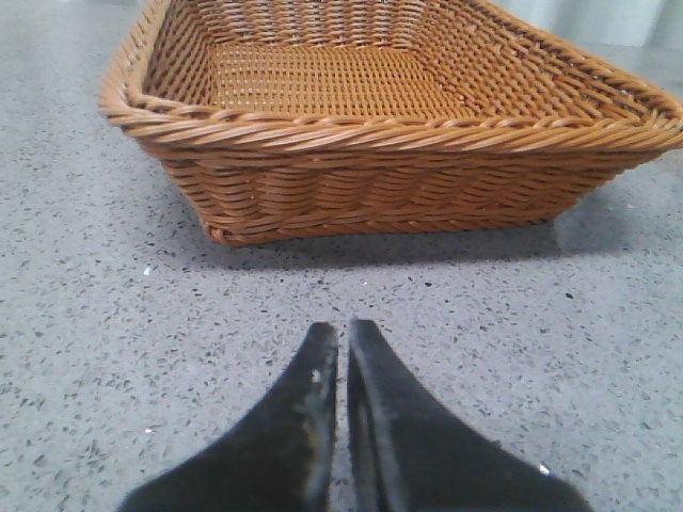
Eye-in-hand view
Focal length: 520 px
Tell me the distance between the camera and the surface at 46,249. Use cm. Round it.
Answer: ~21 centimetres.
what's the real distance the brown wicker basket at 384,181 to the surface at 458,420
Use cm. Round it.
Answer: ~14 centimetres.
